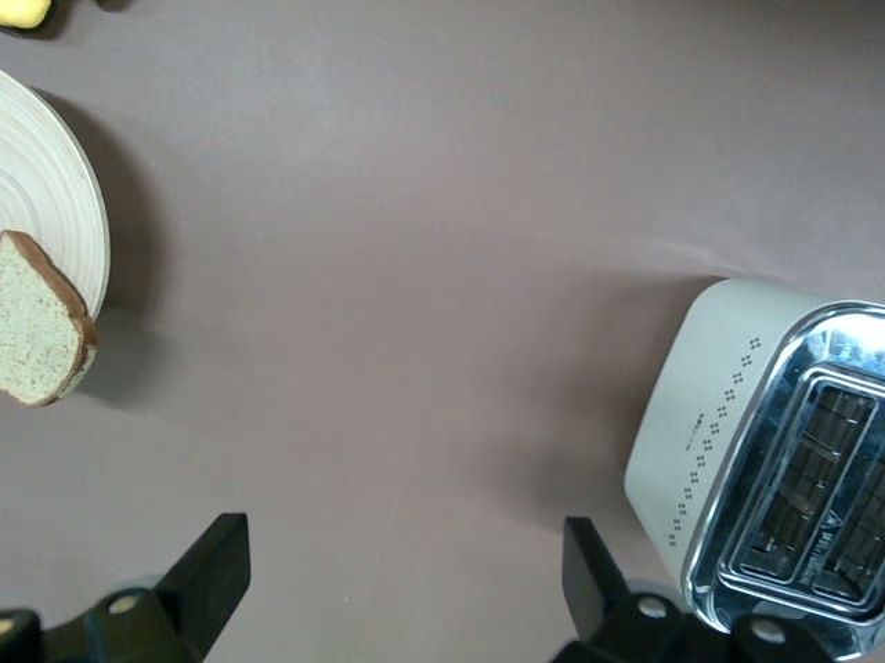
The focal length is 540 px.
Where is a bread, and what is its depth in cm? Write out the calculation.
Pixel: (47, 330)
Edge pixels: (48, 257), (48, 404)
Apparent size = 404 - 257 = 147 px
Physical size ≈ 14.1 cm
Depth = focal length * physical size / apparent size = 540 * 14.1 / 147 = 51.8 cm
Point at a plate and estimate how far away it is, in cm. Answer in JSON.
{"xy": [50, 194], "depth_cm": 49.9}
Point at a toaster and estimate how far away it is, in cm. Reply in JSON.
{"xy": [754, 482], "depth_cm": 35.4}
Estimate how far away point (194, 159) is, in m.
0.51
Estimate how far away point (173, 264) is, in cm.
52.8
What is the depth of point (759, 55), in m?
0.46
